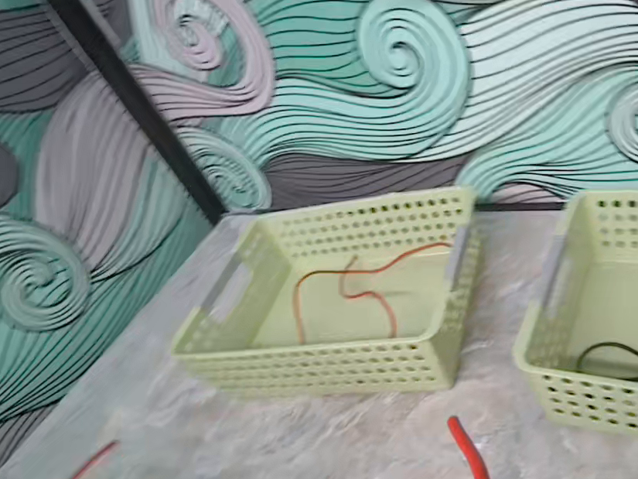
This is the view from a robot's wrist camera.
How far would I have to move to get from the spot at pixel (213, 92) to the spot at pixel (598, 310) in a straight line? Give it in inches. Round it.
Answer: 24 inches
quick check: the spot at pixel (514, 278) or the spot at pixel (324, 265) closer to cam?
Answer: the spot at pixel (514, 278)
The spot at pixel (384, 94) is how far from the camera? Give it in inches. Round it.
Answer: 27 inches
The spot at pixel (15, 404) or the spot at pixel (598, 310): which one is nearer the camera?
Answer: the spot at pixel (598, 310)
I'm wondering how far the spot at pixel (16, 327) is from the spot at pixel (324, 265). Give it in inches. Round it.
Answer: 15 inches
